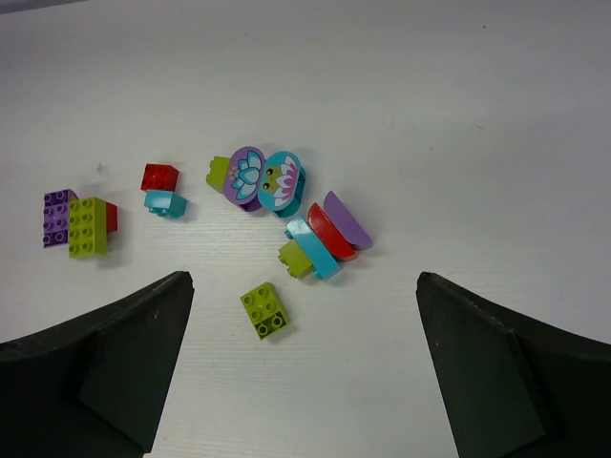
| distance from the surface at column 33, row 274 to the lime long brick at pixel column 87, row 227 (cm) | 12 |
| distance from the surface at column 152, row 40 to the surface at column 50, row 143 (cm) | 19 |
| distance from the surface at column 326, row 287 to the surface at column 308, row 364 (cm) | 8 |
